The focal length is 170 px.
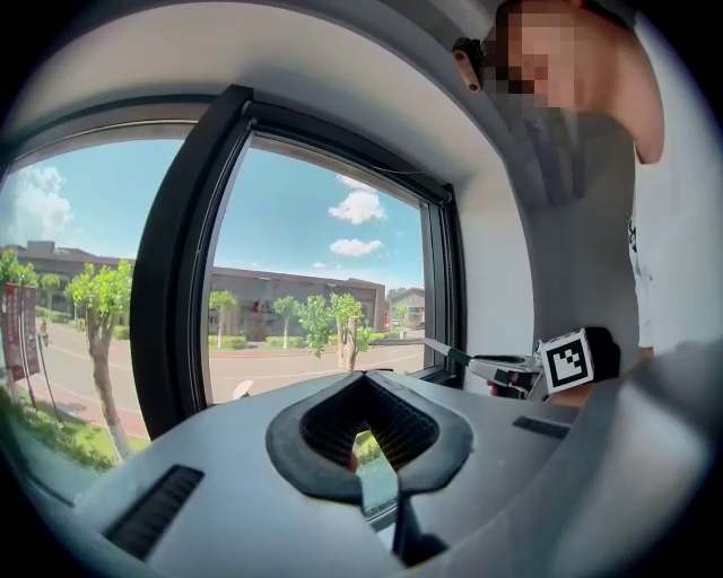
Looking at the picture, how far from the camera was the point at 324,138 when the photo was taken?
404 millimetres

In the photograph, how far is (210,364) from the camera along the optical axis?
305 millimetres

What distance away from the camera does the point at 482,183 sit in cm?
57.7

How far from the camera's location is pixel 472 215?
62.8 centimetres

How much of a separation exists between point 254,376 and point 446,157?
994mm

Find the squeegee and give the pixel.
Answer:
(436, 348)

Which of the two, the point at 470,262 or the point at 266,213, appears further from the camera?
the point at 470,262

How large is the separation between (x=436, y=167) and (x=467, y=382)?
0.921 m

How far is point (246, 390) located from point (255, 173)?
1.888 feet

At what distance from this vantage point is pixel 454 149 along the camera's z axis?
507 mm

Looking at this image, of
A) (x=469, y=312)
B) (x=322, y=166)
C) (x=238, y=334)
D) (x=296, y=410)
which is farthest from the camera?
(x=469, y=312)

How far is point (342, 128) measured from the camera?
0.460m

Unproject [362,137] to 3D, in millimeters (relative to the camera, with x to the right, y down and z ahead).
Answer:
(6, -541, 501)

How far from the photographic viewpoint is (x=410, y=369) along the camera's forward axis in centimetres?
66.2

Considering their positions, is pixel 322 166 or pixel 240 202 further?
pixel 322 166

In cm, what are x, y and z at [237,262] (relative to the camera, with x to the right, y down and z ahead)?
(-29.8, -5.9, 36.3)

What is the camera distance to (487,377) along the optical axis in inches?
8.84

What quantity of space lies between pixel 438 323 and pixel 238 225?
774 millimetres
